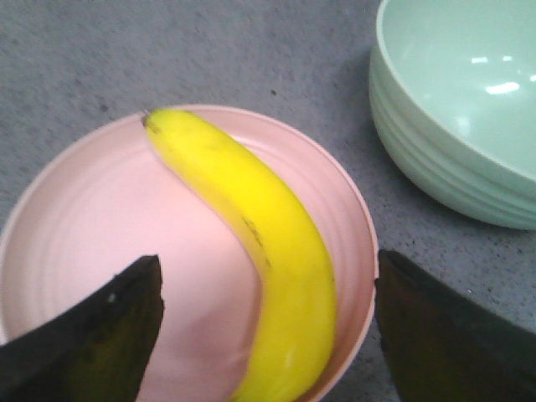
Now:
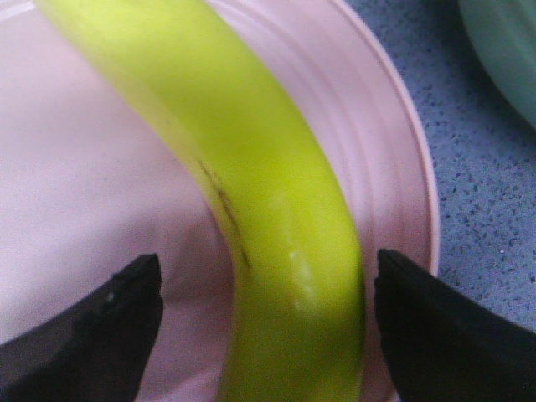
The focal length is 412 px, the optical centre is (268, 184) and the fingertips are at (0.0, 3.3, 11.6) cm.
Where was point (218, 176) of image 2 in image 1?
[252, 222]
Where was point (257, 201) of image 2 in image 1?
[272, 228]
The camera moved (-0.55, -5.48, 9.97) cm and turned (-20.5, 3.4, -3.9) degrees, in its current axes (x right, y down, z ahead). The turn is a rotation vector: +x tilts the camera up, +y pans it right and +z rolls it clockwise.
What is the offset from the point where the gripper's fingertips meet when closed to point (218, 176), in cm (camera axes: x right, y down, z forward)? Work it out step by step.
Match in image 1: (252, 222)
Lens distortion: small
Corrected for the turn = (252, 222) rotated by (20.5, -3.4, 3.9) degrees = (229, 70)
Disparity in y = 70 - 176 = -106 px
Pixels from centre = 70 - 184 = -114 px
Depth = (focal length * move down - pixels from centre * move ahead) / disparity = (412 * (-5.48) - (-114) * 9.97) / (-106) = (-2257.76 - (-1136.58)) / (-106) = -1121.18 / (-106) = 10.6 cm
Right of the camera = (x - centre x) * depth / focal length = (218 - 268) * 10.6 / 412 = -1.3 cm
Down from the camera = (y - centre y) * depth / focal length = (176 - 184) * 10.6 / 412 = -0.2 cm
Offset = (right, down, depth) - fingertips = (-1.3, -0.2, 10.6) - (0.0, 3.3, 11.6) = (-1.3, -3.5, -1.0) cm
If I closed now, would that point be between the fingertips? no
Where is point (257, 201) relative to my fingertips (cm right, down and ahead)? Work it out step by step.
Match in image 1: (272, 228)
Lens distortion: small
Corrected for the turn = (272, 228) rotated by (20.5, -3.4, 3.9) degrees = (249, 78)
Disparity in y = 78 - 201 = -123 px
Pixels from centre = 78 - 184 = -106 px
Depth = (focal length * move down - pixels from centre * move ahead) / disparity = (412 * (-5.48) - (-106) * 9.97) / (-123) = (-2257.76 - (-1056.82)) / (-123) = -1200.94 / (-123) = 9.8 cm
Right of the camera = (x - centre x) * depth / focal length = (257 - 268) * 9.8 / 412 = -0.3 cm
Down from the camera = (y - centre y) * depth / focal length = (201 - 184) * 9.8 / 412 = 0.4 cm
Offset = (right, down, depth) - fingertips = (-0.3, 0.4, 9.8) - (0.0, 3.3, 11.6) = (-0.3, -2.9, -1.8) cm
If I closed now, would that point be between the fingertips? no
